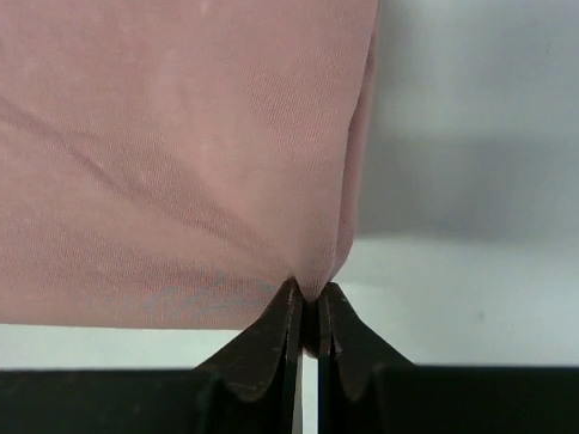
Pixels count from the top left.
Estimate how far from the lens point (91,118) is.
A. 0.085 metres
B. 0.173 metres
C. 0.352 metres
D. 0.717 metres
B. 0.173 metres
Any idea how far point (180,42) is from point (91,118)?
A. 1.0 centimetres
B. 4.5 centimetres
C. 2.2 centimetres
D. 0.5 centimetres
B. 4.5 centimetres
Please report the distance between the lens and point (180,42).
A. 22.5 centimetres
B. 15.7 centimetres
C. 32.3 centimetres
B. 15.7 centimetres
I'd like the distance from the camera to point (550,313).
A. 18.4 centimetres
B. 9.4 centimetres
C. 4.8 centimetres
A. 18.4 centimetres
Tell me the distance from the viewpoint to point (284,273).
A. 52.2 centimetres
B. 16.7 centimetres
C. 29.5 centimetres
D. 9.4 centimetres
B. 16.7 centimetres
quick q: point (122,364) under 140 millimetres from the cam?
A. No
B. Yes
A. No
